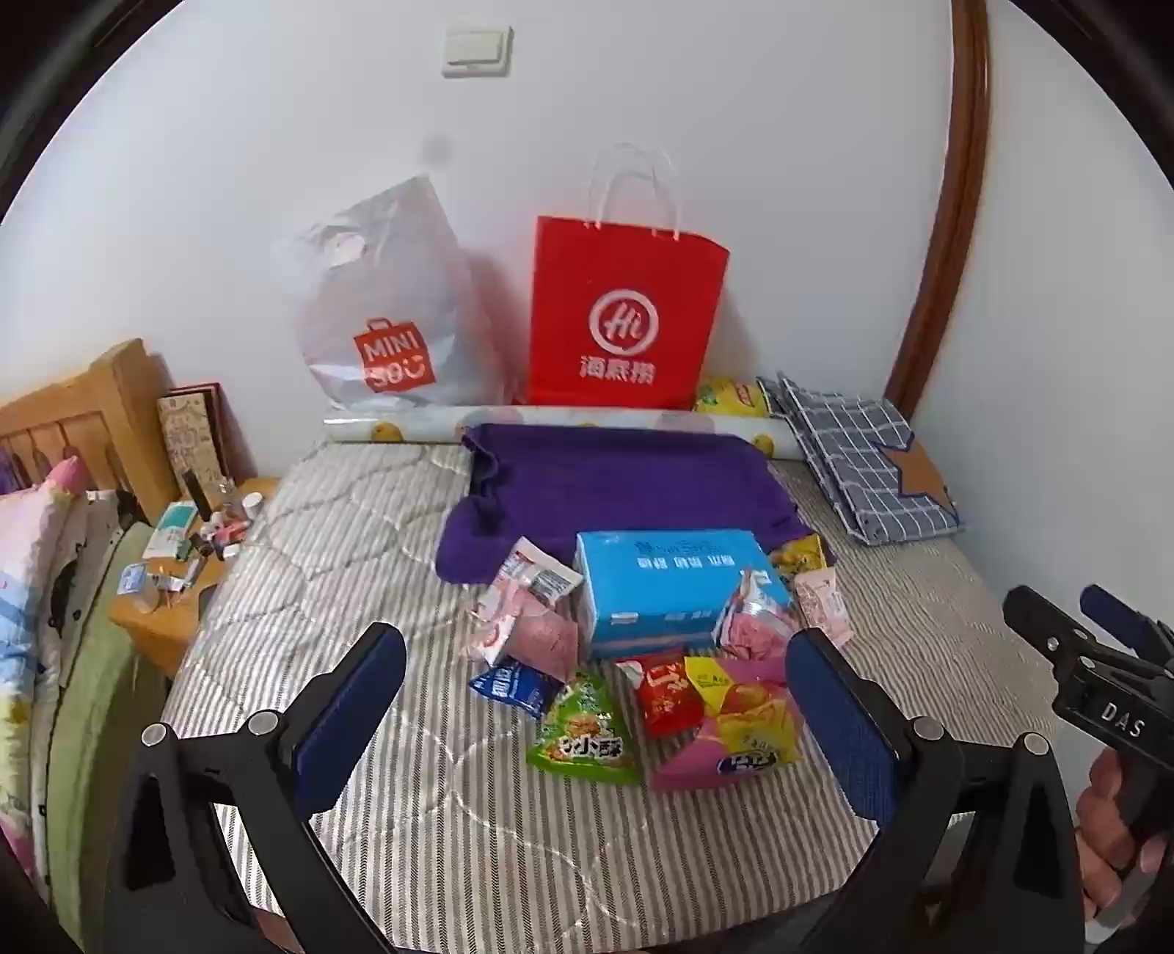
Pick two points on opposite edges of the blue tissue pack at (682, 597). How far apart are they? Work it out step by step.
True size ≈ 9.2 cm
Edges: (681, 531), (684, 646)
Size in the image = √((684 − 681)² + (646 − 531)²) = 115 px
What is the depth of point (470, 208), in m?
0.501
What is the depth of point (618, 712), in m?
0.263
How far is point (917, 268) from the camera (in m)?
0.589
